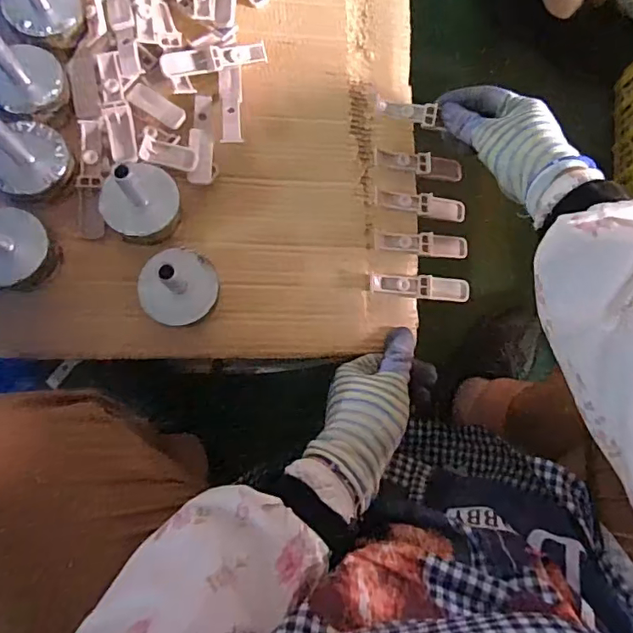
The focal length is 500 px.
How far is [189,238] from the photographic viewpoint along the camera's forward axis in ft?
1.456

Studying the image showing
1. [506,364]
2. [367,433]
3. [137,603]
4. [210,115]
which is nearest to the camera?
[137,603]

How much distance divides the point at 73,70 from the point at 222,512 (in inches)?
14.98

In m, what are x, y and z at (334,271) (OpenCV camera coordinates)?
(0.017, -0.043, 0.460)

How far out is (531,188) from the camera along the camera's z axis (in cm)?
38.4

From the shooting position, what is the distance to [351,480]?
379 mm

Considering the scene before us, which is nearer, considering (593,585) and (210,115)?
(593,585)

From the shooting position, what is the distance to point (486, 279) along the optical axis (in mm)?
701

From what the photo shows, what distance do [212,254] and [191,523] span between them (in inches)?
8.66

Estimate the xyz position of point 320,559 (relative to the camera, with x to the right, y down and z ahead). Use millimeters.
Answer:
(3, 154, 348)

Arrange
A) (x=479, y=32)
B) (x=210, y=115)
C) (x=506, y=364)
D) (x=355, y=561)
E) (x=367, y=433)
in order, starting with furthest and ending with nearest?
1. (x=479, y=32)
2. (x=506, y=364)
3. (x=210, y=115)
4. (x=367, y=433)
5. (x=355, y=561)

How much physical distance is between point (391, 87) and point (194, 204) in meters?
0.226

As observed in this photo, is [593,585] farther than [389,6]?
No

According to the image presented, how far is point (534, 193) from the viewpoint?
0.383 meters

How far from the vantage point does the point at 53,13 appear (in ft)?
1.341

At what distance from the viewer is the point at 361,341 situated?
1.527ft

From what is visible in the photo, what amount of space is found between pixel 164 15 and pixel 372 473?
1.442 ft

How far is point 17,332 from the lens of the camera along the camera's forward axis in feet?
1.390

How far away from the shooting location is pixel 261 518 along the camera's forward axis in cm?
33.5

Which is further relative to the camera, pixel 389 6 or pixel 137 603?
pixel 389 6

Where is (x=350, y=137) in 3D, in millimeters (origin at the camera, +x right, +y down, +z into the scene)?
(33, -176, 467)

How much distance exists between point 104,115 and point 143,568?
13.32 inches

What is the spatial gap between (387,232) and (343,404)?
0.522 feet
